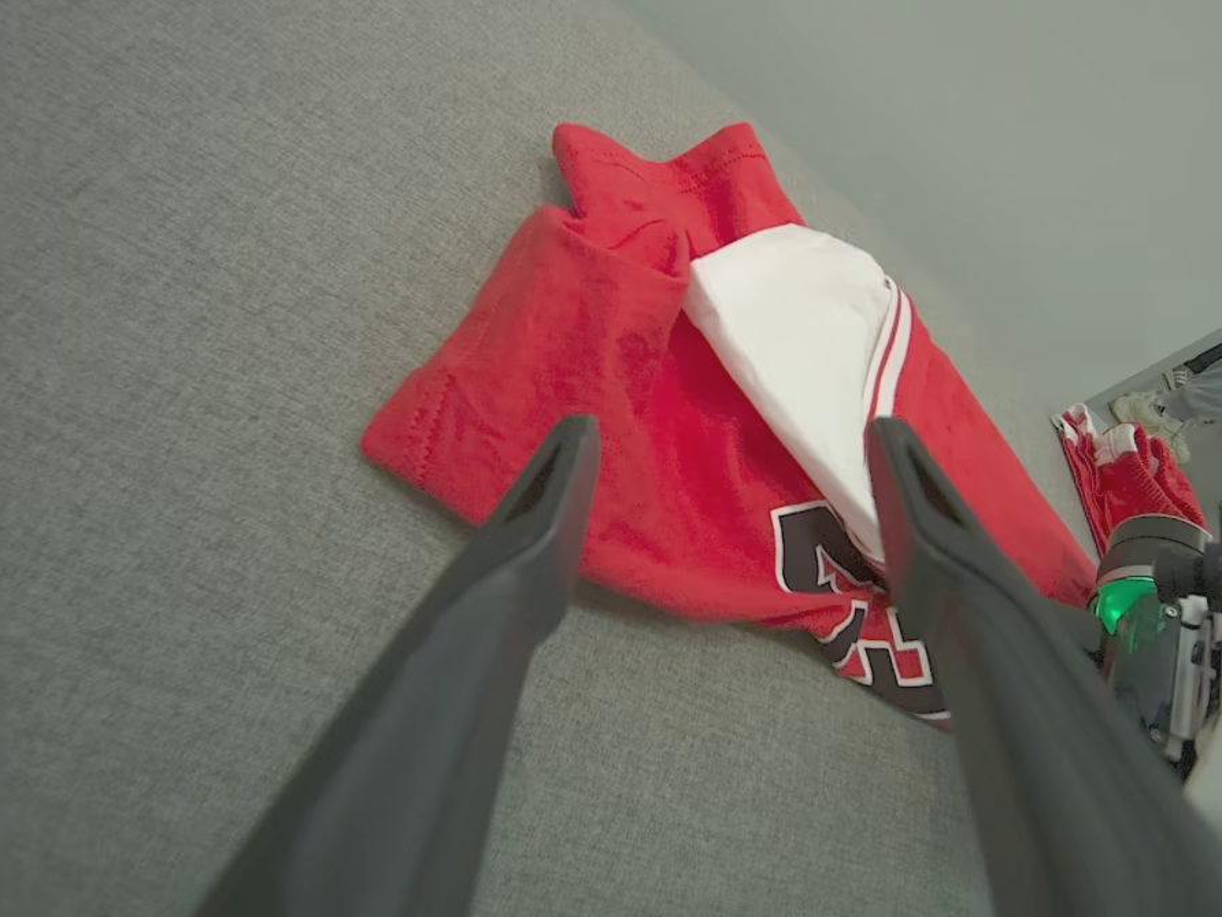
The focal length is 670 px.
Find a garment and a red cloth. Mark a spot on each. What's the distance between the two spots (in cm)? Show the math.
Garment: at (718, 542), depth ≈ 20.9 cm
Red cloth: at (1132, 483), depth ≈ 42.8 cm
Gap across the image ≈ 26.9 cm
Depth gap = 42.8 - 20.9 = 21.9 cm
Total distance = √(gap across the image² + depth gap²) = √(26.9² + 21.9²) = 34.7 cm
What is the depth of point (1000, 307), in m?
0.84
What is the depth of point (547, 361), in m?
0.18
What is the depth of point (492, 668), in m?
0.07
